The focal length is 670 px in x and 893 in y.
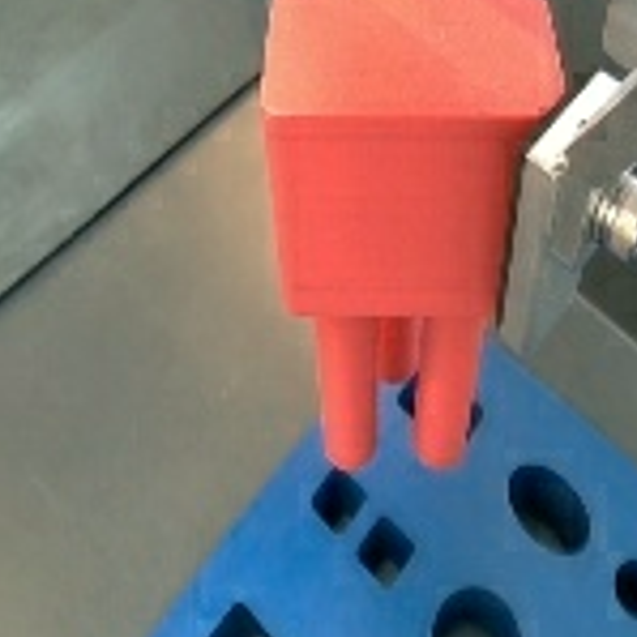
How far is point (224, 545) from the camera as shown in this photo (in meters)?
0.348

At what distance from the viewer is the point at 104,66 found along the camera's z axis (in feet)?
1.759

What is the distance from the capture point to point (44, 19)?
524 millimetres

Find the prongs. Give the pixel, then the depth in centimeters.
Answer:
[446,391], 16.0 centimeters

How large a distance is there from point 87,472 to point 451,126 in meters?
0.378

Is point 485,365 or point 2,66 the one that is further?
point 2,66

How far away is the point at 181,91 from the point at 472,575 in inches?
14.86

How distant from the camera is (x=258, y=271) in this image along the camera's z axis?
0.491 meters

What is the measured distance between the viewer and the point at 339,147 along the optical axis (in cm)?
11.3

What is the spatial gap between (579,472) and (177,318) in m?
0.281

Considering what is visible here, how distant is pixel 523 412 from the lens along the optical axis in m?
0.360

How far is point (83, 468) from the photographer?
1.433 ft

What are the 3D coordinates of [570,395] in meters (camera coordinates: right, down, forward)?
(0.164, 0.037, 0.418)

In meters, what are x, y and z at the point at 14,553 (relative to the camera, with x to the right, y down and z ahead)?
(-0.181, 0.106, 0.416)

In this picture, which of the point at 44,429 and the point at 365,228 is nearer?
the point at 365,228

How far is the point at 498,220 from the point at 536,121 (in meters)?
0.016

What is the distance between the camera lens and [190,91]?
21.98 inches

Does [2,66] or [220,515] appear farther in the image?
[2,66]
